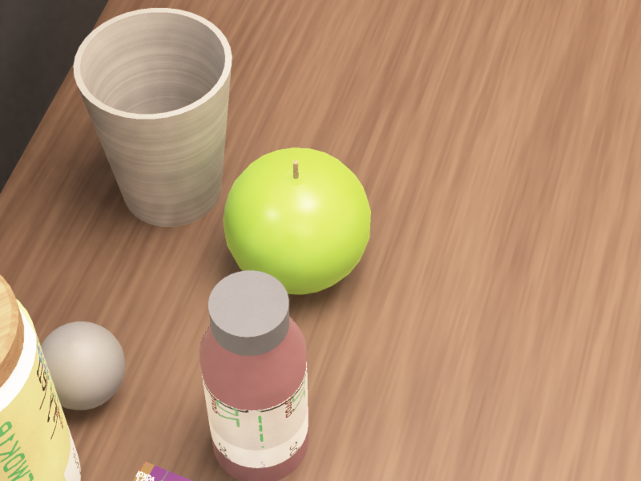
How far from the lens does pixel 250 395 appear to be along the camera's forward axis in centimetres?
46.8

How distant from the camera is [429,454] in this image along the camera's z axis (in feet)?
1.75

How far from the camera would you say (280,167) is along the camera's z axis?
55.3 cm

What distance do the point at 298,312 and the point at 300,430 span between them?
0.08 m

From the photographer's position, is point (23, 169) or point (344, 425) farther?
point (23, 169)

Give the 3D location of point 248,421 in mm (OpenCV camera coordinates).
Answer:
(-28, 71, 483)

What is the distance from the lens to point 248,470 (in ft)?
1.70

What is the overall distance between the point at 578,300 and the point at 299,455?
0.519ft

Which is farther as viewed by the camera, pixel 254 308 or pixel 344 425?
pixel 344 425

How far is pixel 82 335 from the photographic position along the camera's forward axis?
527mm

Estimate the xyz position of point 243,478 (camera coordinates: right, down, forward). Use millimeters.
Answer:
(-33, 102, 525)

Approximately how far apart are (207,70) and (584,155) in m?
0.20

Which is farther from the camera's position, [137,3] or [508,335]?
[137,3]

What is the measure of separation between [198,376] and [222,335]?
4.46 inches

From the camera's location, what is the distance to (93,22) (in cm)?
69.6

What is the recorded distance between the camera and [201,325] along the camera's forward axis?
1.891 ft

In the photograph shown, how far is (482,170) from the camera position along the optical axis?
634 mm

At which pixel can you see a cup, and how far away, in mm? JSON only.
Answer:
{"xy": [157, 79], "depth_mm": 604}

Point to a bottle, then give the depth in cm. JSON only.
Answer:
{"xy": [255, 378], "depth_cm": 46.4}
